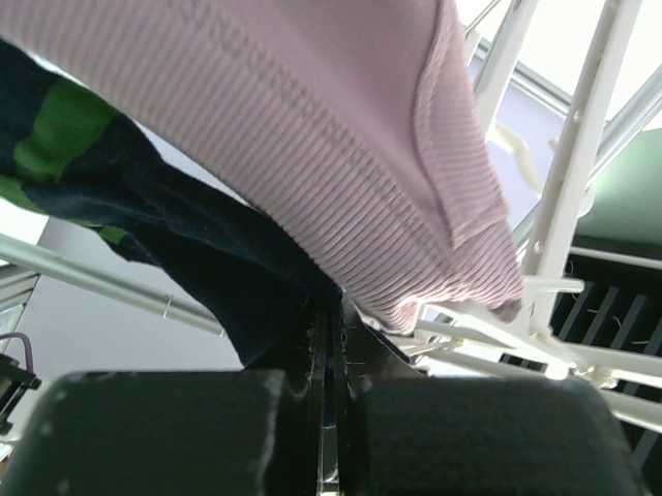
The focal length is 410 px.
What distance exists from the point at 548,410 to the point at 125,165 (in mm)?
137

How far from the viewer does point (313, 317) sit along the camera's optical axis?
112 millimetres

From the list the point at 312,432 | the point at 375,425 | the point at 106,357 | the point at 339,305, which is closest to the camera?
the point at 375,425

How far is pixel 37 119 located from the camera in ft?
0.421

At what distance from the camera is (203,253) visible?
142 mm

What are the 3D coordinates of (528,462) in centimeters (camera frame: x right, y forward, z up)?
(1.5, 2.9, -1.6)

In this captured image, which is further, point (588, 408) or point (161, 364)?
point (161, 364)

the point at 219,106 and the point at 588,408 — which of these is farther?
the point at 219,106

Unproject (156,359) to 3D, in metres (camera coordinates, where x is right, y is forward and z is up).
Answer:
(-0.326, 0.753, -0.218)

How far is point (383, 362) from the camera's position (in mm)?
82

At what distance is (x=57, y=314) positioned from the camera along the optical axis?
72.1 centimetres

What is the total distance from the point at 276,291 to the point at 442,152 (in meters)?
0.081

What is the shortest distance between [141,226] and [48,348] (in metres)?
0.759

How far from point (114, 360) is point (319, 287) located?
75.4 cm

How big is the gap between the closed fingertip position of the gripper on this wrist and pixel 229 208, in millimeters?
46

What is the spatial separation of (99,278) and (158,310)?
62 mm

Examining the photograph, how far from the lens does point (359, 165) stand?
0.074m

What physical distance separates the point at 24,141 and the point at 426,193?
13.1cm

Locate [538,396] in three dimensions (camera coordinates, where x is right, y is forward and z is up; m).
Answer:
(0.017, 0.032, -0.012)

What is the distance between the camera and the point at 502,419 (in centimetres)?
3.1

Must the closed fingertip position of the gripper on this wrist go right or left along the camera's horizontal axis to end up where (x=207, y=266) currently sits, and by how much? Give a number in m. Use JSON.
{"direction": "left", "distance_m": 0.042}

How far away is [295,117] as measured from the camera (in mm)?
68

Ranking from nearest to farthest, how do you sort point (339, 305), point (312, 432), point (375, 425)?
point (375, 425) → point (312, 432) → point (339, 305)

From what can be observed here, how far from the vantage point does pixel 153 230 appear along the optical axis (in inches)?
5.53

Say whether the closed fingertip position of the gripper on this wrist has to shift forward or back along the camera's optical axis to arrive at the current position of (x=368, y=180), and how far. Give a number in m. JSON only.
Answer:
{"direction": "back", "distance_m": 0.074}

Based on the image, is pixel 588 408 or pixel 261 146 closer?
pixel 588 408

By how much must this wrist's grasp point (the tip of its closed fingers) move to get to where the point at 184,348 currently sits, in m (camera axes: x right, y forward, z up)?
(-0.274, 0.610, -0.182)
